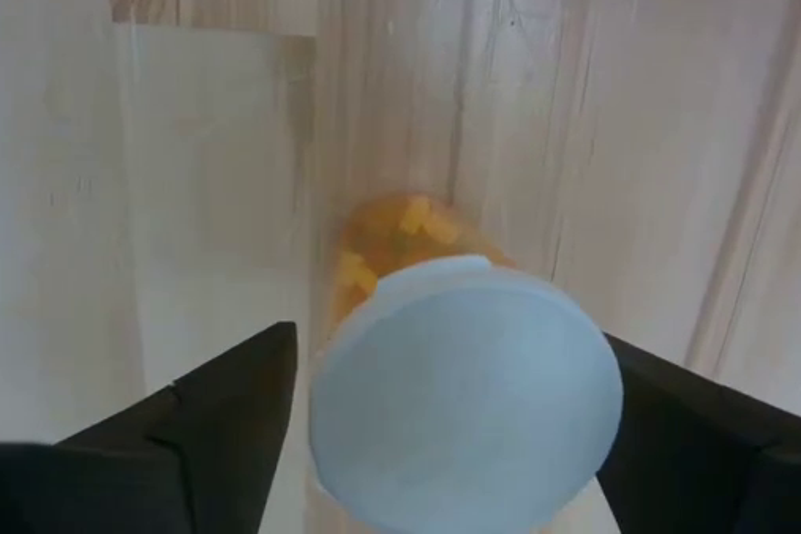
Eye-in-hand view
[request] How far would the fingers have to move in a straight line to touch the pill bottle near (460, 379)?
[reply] 1.5 in.
